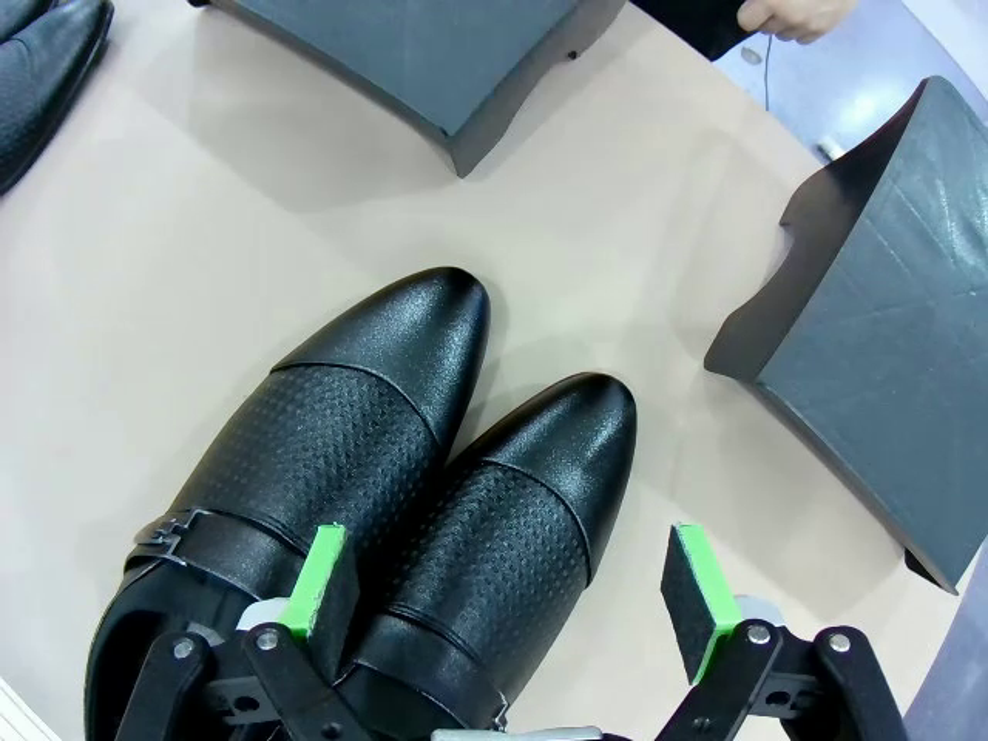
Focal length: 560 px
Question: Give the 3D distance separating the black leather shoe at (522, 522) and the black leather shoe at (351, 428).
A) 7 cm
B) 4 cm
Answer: A

